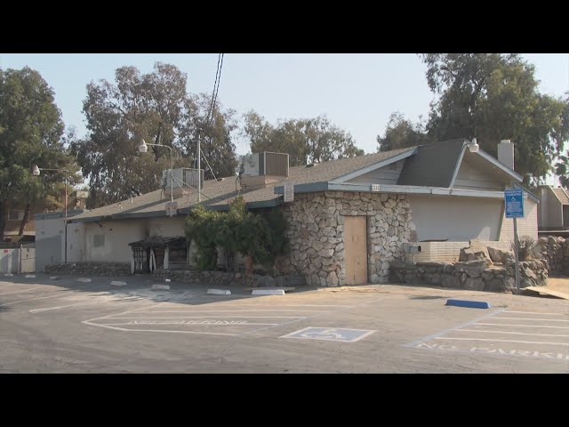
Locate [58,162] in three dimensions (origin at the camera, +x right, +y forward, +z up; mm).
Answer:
(-20061, 48875, 4532)

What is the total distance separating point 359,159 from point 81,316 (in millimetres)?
13491

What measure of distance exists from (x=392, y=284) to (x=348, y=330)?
29.4ft

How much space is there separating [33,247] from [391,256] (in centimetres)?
2856

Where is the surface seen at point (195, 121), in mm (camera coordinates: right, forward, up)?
(-8828, 54469, 9092)

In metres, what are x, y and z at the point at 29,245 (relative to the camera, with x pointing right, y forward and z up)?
(-18.60, 40.25, -2.30)

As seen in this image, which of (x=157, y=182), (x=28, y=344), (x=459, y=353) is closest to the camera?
(x=459, y=353)

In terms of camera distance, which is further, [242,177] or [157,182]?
[157,182]

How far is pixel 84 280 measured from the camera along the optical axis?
24672 mm

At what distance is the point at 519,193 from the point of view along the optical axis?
15.1 metres

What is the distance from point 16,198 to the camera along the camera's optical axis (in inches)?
1843

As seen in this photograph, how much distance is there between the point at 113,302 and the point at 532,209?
20.2 m

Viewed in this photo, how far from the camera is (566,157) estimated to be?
4959 centimetres

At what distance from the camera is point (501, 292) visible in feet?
54.2

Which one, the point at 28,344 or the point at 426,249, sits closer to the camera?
the point at 28,344

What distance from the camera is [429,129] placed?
42.5 metres

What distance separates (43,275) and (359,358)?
1077 inches

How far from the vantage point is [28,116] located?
157 feet

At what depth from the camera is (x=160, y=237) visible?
2638 cm

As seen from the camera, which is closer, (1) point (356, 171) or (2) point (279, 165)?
(1) point (356, 171)

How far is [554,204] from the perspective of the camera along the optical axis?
5022cm

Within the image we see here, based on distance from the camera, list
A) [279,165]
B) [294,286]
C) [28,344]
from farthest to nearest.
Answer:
[279,165] → [294,286] → [28,344]

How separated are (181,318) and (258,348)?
4.27m
